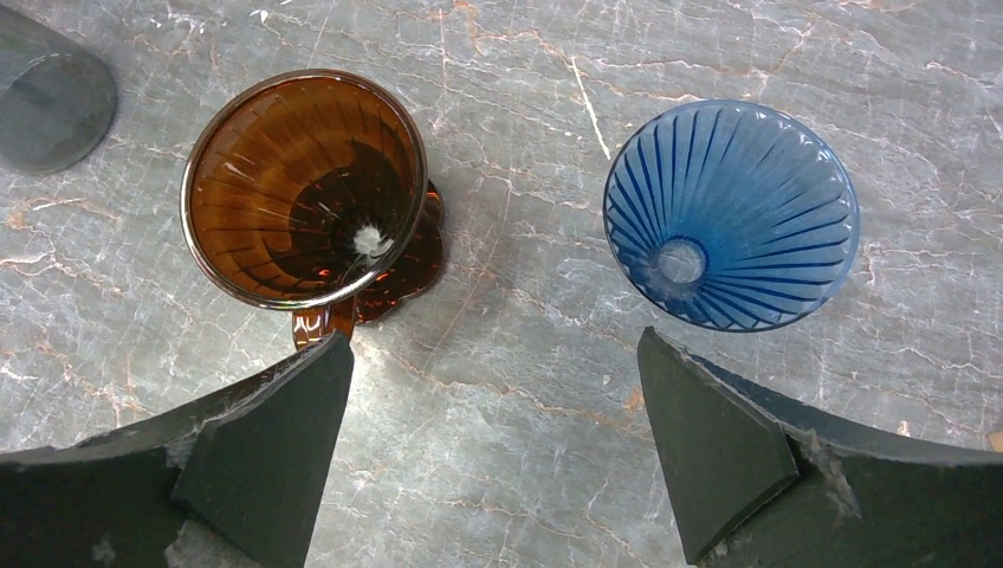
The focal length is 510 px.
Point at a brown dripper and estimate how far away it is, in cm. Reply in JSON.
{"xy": [305, 189], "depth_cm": 25.9}
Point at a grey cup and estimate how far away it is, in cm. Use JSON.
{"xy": [47, 101], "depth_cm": 28.8}
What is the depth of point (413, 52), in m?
0.31
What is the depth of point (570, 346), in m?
0.27
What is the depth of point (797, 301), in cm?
19.1
